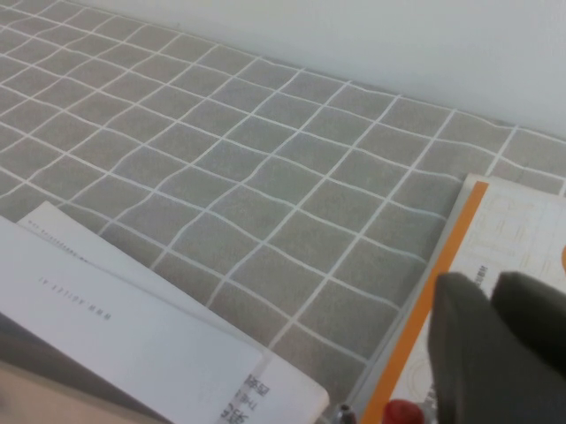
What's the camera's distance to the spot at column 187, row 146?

42.5 centimetres.

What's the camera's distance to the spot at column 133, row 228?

35.9 centimetres.

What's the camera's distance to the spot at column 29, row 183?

40.4 centimetres.

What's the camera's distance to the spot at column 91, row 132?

44.7 centimetres.

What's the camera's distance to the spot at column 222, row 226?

35.6 centimetres.

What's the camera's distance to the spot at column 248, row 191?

38.2 centimetres.

